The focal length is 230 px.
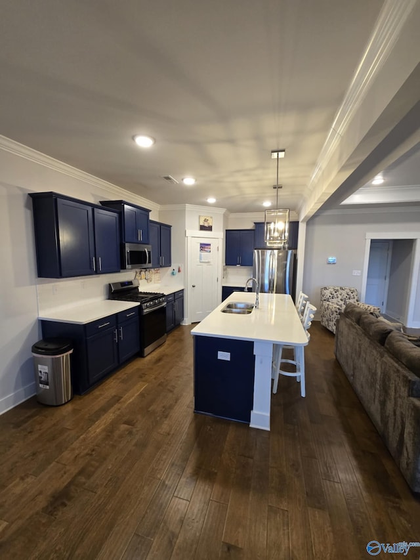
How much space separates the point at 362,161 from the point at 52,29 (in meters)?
2.19

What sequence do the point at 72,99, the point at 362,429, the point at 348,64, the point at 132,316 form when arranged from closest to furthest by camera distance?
the point at 348,64
the point at 72,99
the point at 362,429
the point at 132,316

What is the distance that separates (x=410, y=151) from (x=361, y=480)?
10.8ft

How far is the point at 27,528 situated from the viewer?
134 centimetres

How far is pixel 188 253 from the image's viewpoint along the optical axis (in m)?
5.14

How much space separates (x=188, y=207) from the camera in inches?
201

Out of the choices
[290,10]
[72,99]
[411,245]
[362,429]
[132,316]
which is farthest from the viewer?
[411,245]

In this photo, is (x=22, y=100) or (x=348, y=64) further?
(x=22, y=100)

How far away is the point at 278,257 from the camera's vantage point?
17.9 ft

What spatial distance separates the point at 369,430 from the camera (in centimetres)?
215

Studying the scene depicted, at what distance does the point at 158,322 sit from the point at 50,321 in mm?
1628

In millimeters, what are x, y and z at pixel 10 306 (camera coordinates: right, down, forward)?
(-2067, 278, 2389)

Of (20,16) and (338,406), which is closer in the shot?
(20,16)

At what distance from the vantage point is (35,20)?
1145 mm

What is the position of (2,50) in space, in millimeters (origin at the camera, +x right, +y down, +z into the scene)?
(-1166, -1293, 1300)

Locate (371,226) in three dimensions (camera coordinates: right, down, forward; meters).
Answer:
(3.62, -1.20, 5.16)

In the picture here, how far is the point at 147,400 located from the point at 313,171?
11.4ft

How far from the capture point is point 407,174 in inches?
135

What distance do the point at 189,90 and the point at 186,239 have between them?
11.6 feet

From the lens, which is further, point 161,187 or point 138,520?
point 161,187

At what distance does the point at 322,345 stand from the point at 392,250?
4099 mm

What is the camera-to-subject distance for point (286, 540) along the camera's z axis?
1290mm

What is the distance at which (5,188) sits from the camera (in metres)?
2.33
